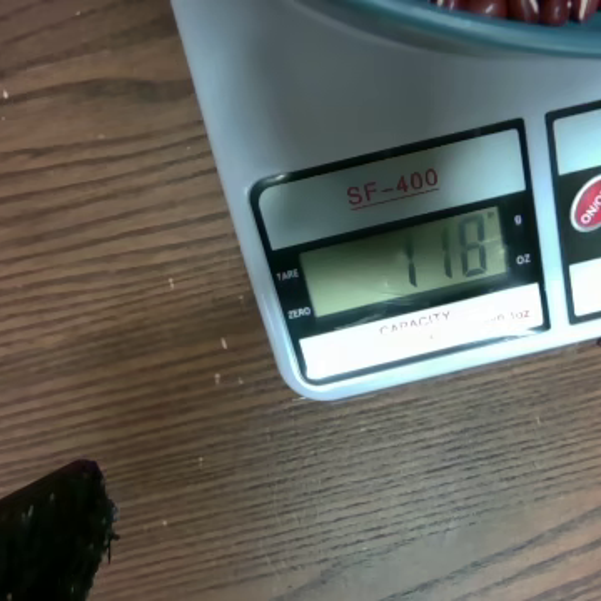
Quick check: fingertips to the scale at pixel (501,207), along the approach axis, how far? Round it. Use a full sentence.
Along the gripper's pointing direction, the scale at pixel (501,207) lies ahead of the fingertips by 0.06m.
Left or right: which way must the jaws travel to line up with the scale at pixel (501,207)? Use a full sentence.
To grasp the scale at pixel (501,207), the jaws have to slide right.
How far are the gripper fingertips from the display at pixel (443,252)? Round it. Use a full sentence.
From the fingertips, the distance to the display at pixel (443,252) comes to 0.07m.
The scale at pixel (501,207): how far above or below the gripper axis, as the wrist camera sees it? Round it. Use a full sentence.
In the gripper's frame, the scale at pixel (501,207) sits relative to its pointing line, up or down, at 0.03m up.
